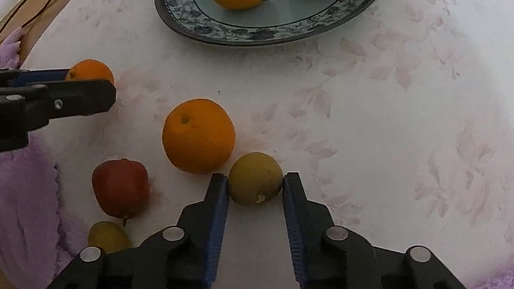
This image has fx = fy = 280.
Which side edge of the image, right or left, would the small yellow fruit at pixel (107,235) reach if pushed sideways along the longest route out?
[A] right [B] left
A
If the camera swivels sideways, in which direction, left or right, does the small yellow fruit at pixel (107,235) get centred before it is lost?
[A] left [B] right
A
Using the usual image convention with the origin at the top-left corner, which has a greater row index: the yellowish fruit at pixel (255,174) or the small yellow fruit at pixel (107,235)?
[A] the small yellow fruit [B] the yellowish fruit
A
